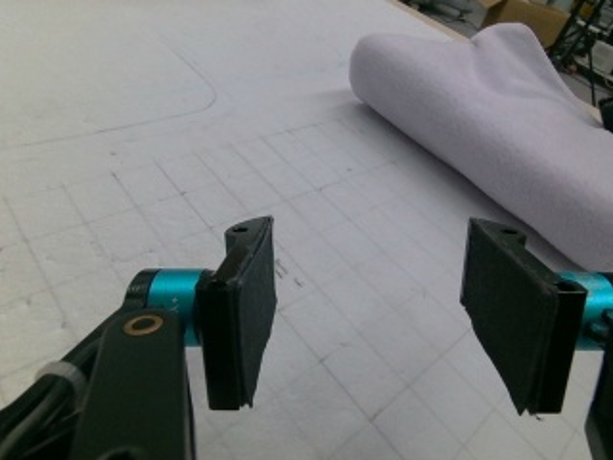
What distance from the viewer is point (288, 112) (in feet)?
0.836

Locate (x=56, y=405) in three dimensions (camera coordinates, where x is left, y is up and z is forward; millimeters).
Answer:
(35, -25, 60)

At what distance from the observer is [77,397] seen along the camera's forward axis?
0.208 ft

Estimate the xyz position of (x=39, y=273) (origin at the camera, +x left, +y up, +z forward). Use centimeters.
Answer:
(8.9, -1.4, 14.3)

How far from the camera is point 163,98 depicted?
23.6cm

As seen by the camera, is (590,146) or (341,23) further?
(341,23)

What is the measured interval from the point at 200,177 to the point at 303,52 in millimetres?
182

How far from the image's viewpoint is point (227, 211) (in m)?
0.182

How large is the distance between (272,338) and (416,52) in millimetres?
192

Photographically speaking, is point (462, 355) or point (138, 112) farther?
point (138, 112)

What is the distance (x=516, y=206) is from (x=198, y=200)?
6.23 inches

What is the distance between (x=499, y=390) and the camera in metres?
0.146

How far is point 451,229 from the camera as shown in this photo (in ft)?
0.679

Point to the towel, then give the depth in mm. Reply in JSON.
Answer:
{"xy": [516, 144], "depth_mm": 205}

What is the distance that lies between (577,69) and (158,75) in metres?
3.157

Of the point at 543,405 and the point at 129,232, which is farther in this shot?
the point at 129,232

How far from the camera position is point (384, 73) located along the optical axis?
0.803 feet

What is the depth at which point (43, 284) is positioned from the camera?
0.140 m
